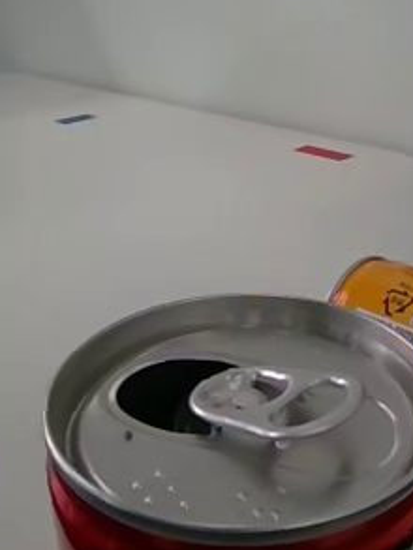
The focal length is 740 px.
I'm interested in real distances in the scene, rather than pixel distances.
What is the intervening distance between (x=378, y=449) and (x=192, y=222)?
0.356m

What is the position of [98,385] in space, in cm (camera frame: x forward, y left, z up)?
(10.4, 1.5, -1.5)

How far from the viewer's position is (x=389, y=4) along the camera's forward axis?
0.528m

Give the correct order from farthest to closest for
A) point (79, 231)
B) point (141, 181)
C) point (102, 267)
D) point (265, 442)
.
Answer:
point (141, 181) > point (79, 231) > point (102, 267) > point (265, 442)

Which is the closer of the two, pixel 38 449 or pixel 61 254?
pixel 38 449

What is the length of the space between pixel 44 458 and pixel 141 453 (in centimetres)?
17.3

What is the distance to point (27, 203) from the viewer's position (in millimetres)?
478

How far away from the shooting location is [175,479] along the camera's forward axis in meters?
0.084

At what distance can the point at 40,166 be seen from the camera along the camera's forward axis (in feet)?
1.802

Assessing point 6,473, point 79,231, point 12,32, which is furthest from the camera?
point 12,32

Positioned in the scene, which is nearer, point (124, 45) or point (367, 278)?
point (367, 278)

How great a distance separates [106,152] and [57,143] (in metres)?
0.051

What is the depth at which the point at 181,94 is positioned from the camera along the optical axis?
0.713m

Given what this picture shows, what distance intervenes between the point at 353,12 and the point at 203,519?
538 millimetres

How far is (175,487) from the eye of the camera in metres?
0.083

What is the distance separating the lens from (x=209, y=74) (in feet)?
2.228

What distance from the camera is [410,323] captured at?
0.231m

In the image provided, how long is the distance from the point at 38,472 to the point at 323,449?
0.177 m

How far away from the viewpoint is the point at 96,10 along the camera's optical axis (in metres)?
0.749

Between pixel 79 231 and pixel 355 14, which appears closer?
pixel 79 231

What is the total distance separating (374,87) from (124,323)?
499mm

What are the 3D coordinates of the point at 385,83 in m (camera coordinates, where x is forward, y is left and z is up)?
(0.556, -0.139, 0.149)

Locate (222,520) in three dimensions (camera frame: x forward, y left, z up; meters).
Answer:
(0.078, -0.002, -0.025)
